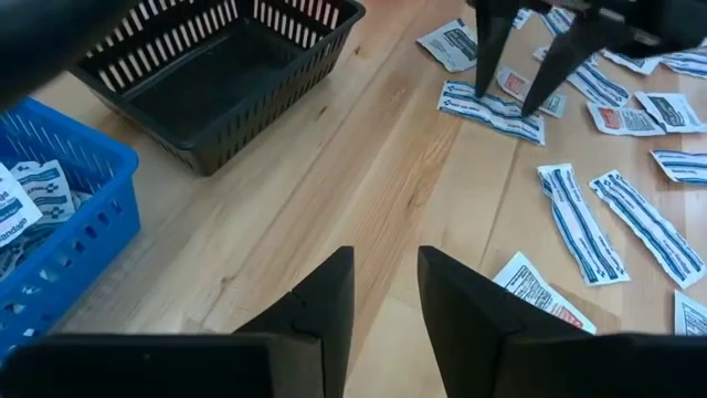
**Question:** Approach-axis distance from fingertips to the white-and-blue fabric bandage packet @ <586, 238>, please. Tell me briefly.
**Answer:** Approximately 125 millimetres.

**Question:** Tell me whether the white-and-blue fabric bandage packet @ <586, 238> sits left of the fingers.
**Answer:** no

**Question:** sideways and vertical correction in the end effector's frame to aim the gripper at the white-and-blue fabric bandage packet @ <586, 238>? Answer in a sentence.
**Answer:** It's 148 millimetres right and 51 millimetres down.

